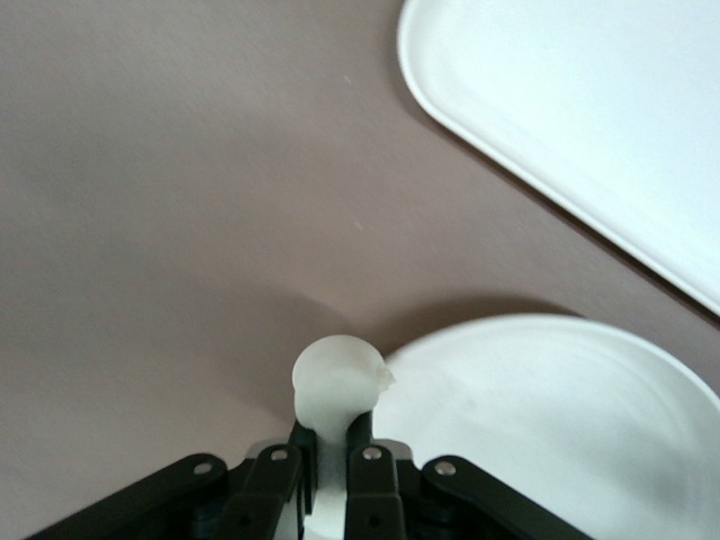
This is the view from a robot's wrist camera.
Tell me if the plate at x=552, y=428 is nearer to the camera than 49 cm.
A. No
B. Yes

B

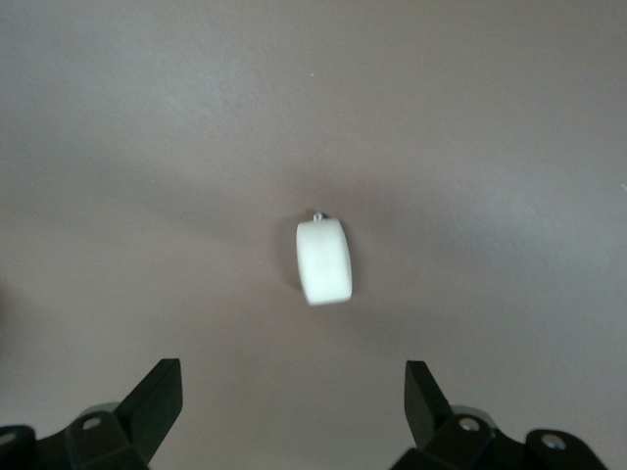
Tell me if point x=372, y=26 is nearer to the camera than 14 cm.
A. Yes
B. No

B

